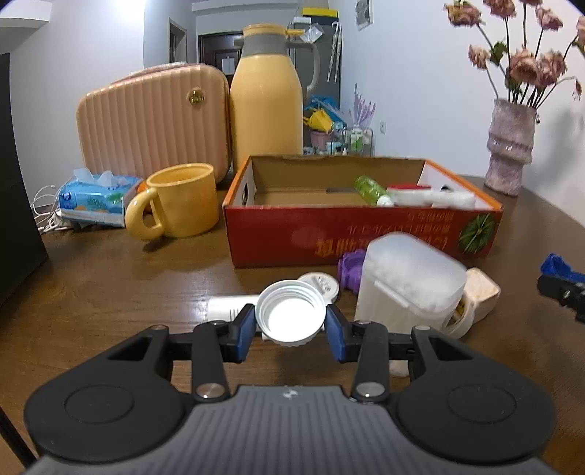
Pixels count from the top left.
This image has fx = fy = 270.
Input: Tell me whether the green bottle located at <369, 187> is closer to the camera than the purple cap located at <350, 266>.
[A] No
[B] Yes
Output: A
Input: Can you tell how far the white screw cap located at <291, 311> is from the camera?
[A] 255 millimeters
[B] 151 millimeters
Output: B
Input: How far does the camera sit from the surface at <506, 116>?
[A] 287 millimeters
[B] 444 millimeters
[C] 186 millimeters
[D] 120 millimeters
Output: B
Input: Which has the lower depth value, the red cardboard box located at <329, 234> or the surface at <212, 215>?
[A] the red cardboard box located at <329, 234>
[B] the surface at <212, 215>
Output: A
Input: Taking depth into account, what's the distance between the white screw cap located at <291, 311> and the white bottle located at <229, 306>?
[A] 64 millimeters
[B] 43 millimeters
Output: A
Input: Depth reading at the surface at <328, 125>?
[A] 7915 millimeters
[B] 1340 millimeters
[C] 2422 millimeters
[D] 4378 millimeters
Output: C
Input: Compared with the translucent white container located at <410, 283>, is the yellow mug located at <179, 205> farther from the camera?
[A] Yes
[B] No
Output: A
